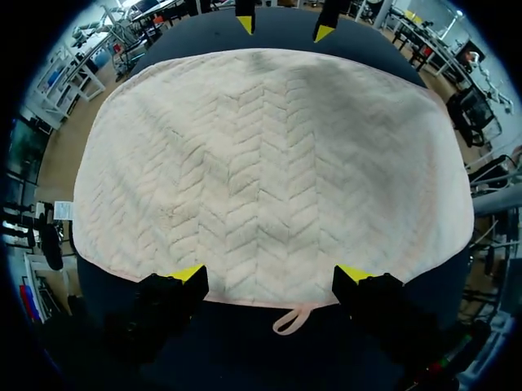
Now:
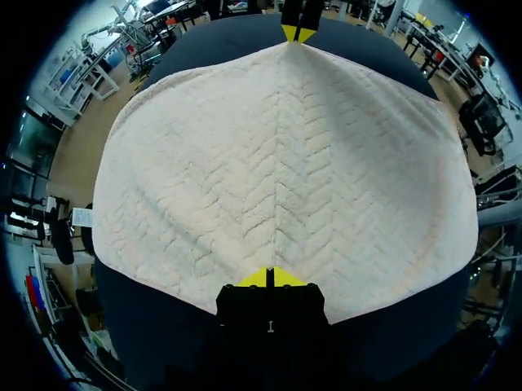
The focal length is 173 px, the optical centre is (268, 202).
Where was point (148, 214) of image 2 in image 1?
[127, 201]
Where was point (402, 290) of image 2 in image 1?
[404, 273]
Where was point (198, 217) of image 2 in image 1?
[177, 200]
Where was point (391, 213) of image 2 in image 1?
[386, 189]
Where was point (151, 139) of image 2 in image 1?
[132, 125]
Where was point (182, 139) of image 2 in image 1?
[163, 122]
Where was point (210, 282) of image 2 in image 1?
hidden
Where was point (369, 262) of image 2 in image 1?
[368, 243]
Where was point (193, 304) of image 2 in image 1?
hidden
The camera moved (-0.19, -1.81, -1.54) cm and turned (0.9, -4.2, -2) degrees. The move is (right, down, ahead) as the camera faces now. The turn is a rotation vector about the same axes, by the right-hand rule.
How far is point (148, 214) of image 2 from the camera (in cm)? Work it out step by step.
Same point in image 1: (127, 201)
Lens distortion: too large to triangulate
Depth by eye ≈ 16.9 cm
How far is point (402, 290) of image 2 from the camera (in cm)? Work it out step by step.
Same point in image 1: (404, 273)
Lens distortion: too large to triangulate
Depth by eye ≈ 13.6 cm
